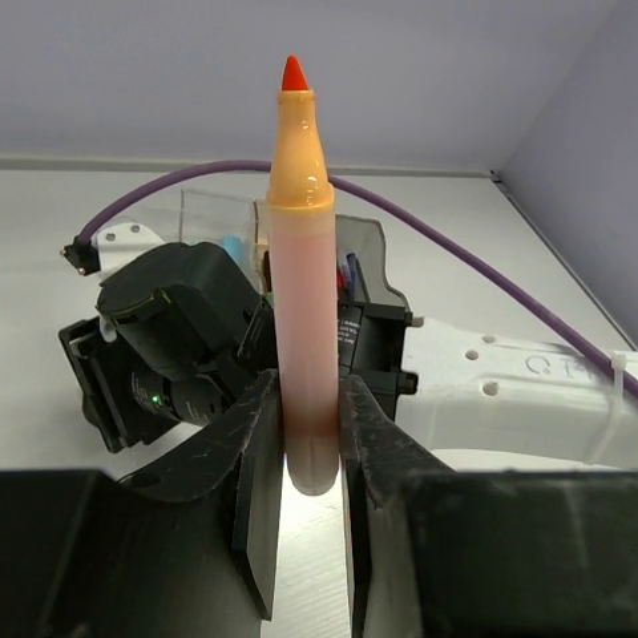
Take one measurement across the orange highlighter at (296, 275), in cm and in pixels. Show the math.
Physical span: about 1.3 cm
Opposite edges: (272, 277), (334, 273)
Span in pixels = sqrt((334 - 272)^2 + (277 - 273)^2) = 62 px
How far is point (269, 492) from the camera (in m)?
0.074
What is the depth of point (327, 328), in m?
0.113
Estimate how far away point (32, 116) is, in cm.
57.8
